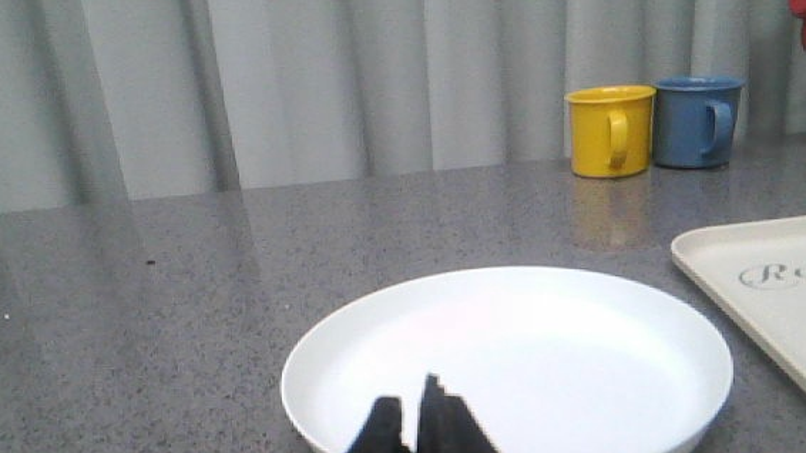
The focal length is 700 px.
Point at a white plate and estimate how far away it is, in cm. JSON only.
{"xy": [514, 362], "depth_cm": 32.6}
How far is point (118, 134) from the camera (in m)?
0.689
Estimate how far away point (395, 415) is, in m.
0.114
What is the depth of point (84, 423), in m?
0.313
